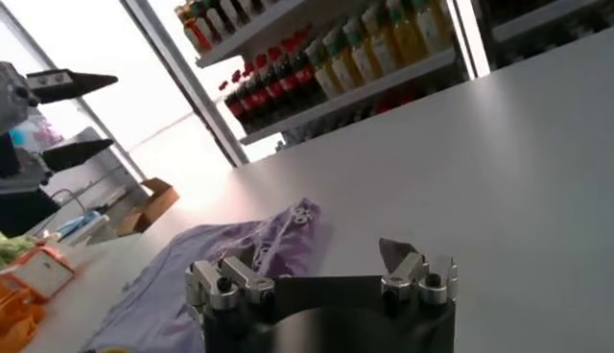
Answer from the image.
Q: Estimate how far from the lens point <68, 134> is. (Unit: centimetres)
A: ~275.6 cm
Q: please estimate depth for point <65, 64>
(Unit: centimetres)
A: ~243.9 cm
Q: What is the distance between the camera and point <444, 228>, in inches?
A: ~10.3 in
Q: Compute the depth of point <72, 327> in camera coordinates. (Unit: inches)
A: ~19.3 in
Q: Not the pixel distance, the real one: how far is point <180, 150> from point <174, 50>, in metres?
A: ~0.801 m
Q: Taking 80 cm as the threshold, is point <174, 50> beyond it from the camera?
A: Yes
